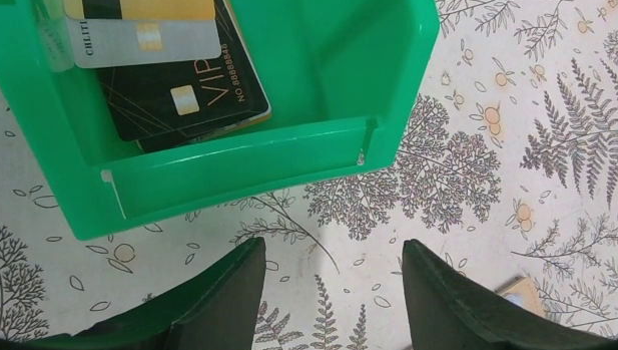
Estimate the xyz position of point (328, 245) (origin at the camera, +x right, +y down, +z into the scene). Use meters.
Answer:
(0.009, 0.033, 0.201)

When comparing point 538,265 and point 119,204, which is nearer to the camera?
point 119,204

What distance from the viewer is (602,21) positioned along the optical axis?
28.7 centimetres

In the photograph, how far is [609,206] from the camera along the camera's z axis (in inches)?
10.69

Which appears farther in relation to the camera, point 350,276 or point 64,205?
point 350,276

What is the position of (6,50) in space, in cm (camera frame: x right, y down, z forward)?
(-6.5, -2.7, 9.8)

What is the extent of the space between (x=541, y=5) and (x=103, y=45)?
25.4 centimetres

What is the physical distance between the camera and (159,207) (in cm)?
14.8

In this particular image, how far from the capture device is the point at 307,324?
0.635 feet

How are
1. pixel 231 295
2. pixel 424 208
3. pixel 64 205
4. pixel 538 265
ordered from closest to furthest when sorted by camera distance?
1. pixel 231 295
2. pixel 64 205
3. pixel 424 208
4. pixel 538 265

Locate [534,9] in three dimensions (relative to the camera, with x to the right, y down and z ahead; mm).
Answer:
(143, -105, 265)

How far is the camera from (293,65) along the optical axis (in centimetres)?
20.3

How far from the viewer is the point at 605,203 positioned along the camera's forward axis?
0.270 meters

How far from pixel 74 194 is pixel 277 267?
9.0cm

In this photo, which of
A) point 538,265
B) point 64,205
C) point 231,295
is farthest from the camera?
point 538,265

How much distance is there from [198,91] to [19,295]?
9.9 cm

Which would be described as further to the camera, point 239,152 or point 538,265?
point 538,265

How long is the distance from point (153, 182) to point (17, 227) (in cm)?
6.2

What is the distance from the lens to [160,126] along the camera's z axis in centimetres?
17.3

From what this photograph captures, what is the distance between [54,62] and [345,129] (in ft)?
0.299

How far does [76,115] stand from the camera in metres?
0.126

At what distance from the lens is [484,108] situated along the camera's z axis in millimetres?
243

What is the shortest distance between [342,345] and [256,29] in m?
0.150
